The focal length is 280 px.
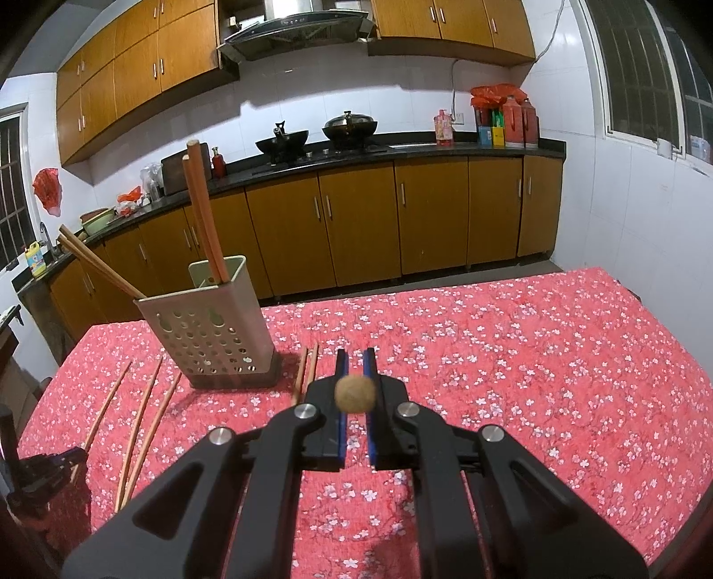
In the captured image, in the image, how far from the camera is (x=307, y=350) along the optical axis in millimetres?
345

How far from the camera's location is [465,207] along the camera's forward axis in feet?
4.61

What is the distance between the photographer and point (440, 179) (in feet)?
4.30

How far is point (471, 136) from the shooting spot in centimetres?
166.4

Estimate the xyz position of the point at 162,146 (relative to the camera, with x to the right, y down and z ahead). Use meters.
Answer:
(-1.464, -1.098, 1.482)

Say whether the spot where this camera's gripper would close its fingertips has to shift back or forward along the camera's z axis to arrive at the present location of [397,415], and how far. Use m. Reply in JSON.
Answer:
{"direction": "back", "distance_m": 0.052}

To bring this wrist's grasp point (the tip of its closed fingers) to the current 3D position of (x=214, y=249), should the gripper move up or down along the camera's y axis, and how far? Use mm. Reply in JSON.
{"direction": "up", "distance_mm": 68}

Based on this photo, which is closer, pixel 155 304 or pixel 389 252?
pixel 155 304

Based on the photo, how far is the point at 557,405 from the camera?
21.4cm

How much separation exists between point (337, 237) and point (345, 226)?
0.246 feet

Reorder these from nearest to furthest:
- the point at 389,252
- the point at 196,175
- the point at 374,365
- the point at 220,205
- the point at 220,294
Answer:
the point at 374,365 → the point at 196,175 → the point at 220,294 → the point at 220,205 → the point at 389,252

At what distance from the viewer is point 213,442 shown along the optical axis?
6.1cm

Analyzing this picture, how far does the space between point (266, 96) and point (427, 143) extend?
116.8 centimetres

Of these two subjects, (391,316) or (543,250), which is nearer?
(391,316)

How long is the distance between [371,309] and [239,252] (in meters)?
1.23

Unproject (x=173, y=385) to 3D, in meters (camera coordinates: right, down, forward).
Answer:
(-0.250, 0.131, 0.299)

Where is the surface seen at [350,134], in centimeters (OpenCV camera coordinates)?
(-2.9, -87.3, 135.8)

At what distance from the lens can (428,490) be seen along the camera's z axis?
0.160 ft

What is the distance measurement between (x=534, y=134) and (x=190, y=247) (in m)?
2.34

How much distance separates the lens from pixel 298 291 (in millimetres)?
1598

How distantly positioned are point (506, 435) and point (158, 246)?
177.9cm

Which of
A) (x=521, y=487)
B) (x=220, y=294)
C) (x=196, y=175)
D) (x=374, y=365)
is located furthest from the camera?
(x=220, y=294)

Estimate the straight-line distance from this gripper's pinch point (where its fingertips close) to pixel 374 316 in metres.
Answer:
0.27

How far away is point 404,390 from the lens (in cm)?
9.2

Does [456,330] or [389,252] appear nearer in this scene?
[456,330]

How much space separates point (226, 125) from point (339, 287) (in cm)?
140.0

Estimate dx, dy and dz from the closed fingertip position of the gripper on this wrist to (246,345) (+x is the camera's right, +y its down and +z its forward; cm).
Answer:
(-11.4, 2.1, 13.6)
